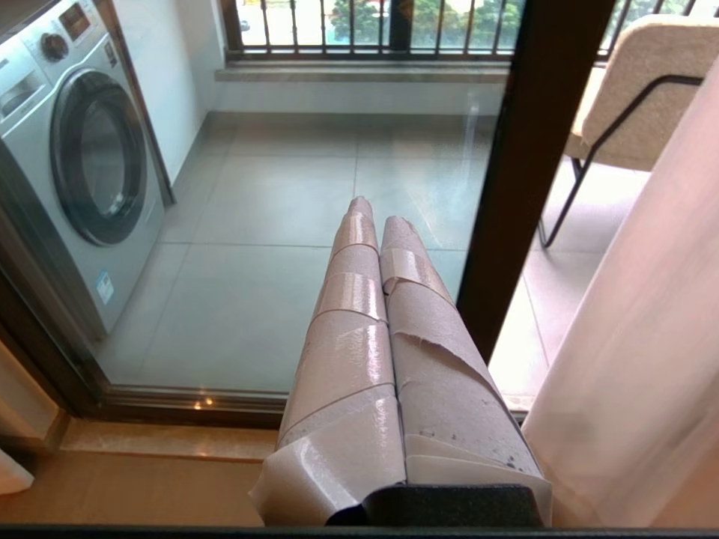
I want the one farther from the camera, the spot at 64,383 or the spot at 564,227.
A. the spot at 564,227 B. the spot at 64,383
A
What's the distance between the spot at 558,306 and the chair located at 643,90?
A. 67 centimetres B. 99 centimetres C. 45 centimetres
A
Depth to the chair located at 643,90, please.
A. 209 centimetres B. 129 centimetres C. 551 centimetres D. 340 centimetres
B
Which is further off, the spot at 613,51 or the spot at 541,345?
A. the spot at 541,345 B. the spot at 613,51
A
What's the depth to the spot at 217,403?
A. 118 centimetres B. 223 centimetres
A
Can you tell me whether the spot at 16,354 or the spot at 558,306 is closer to the camera?
A. the spot at 558,306 B. the spot at 16,354
B
How far apart are the spot at 16,354 and the spot at 217,403 in real space, point to point?
A. 46 centimetres B. 79 centimetres C. 26 centimetres
A
